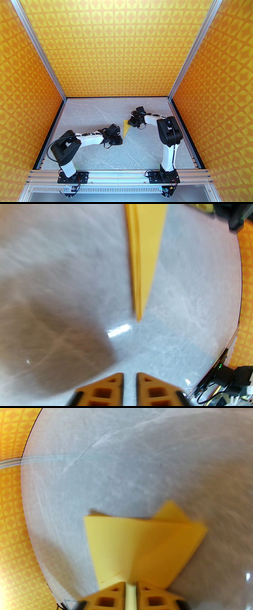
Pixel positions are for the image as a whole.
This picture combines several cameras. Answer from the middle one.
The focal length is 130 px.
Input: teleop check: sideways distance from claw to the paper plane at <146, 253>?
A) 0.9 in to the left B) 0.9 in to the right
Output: B
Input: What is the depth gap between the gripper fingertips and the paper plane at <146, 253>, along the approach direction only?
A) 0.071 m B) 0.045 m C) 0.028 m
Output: B
